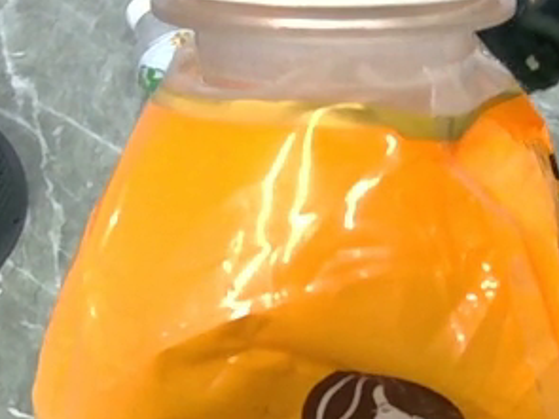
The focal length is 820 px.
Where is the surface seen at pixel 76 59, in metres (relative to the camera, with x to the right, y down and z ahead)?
(-0.146, -0.108, 0.648)

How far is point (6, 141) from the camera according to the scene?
0.593 m

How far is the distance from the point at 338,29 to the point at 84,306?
3.0 cm

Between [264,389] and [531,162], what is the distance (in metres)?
0.031

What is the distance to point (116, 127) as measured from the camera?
1.986 feet

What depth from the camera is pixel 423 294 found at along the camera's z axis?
5.9 cm

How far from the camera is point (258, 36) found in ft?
0.214

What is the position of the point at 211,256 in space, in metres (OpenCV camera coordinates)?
(-0.005, 0.004, 0.061)

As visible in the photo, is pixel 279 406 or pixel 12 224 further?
pixel 12 224

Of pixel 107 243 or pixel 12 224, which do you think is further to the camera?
pixel 12 224

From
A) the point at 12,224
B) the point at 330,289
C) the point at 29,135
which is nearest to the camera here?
the point at 330,289

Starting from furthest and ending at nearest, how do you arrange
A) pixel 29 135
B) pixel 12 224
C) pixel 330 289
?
pixel 29 135
pixel 12 224
pixel 330 289

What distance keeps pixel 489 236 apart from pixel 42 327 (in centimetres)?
47.9

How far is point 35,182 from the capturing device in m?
0.578

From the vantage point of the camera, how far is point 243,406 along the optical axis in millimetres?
60

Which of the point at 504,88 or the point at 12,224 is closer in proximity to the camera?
the point at 504,88

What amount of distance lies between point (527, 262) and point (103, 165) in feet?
1.771

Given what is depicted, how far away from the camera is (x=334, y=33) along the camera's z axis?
0.064 metres

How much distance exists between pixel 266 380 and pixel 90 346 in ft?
0.049

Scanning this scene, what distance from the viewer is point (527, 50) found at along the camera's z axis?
383 mm

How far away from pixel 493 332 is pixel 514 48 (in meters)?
0.348

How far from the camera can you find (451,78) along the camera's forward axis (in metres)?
0.068

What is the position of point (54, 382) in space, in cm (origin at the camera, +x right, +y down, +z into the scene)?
(-1.8, 1.4, 6.9)
